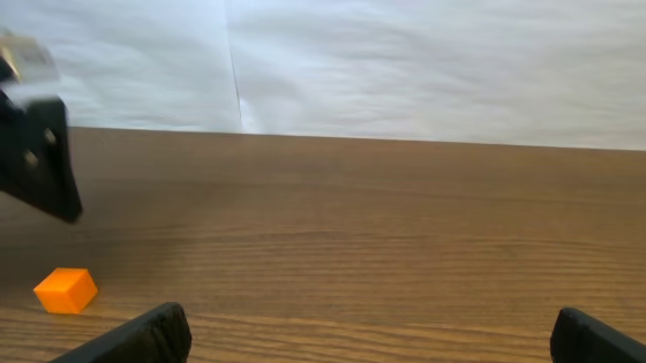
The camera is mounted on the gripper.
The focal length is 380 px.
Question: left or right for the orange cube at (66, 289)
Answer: Left

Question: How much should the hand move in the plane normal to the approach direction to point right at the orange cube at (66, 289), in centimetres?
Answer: Left by 24.3 centimetres and down by 12.3 centimetres

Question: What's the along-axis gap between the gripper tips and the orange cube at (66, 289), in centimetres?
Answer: Approximately 15.6 centimetres

